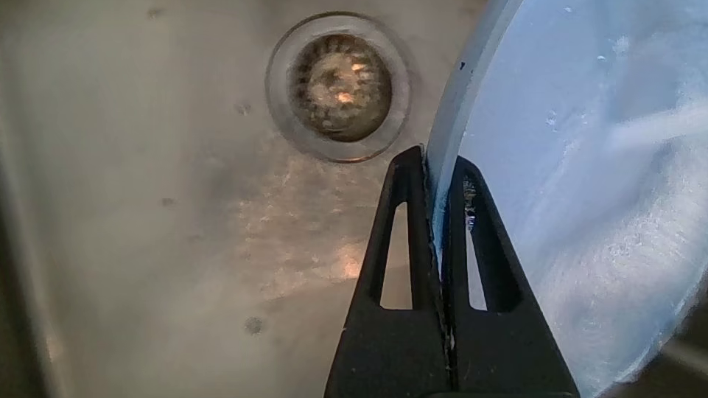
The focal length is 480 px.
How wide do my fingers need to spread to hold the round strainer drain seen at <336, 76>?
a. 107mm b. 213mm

a

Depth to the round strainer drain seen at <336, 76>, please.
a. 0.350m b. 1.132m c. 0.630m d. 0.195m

a

